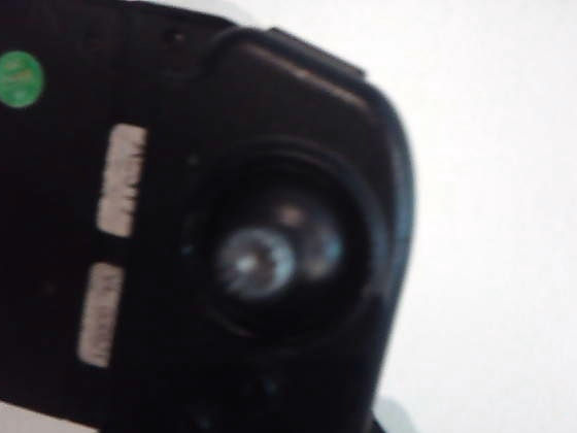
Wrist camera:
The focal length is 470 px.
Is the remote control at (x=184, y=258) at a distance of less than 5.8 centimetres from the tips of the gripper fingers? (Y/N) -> Y
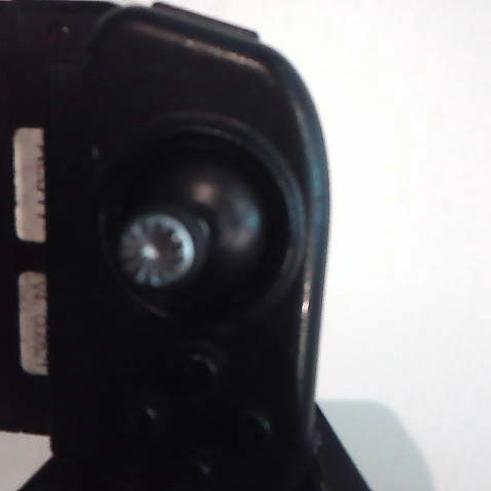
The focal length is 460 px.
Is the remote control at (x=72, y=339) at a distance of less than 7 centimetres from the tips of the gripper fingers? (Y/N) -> Y
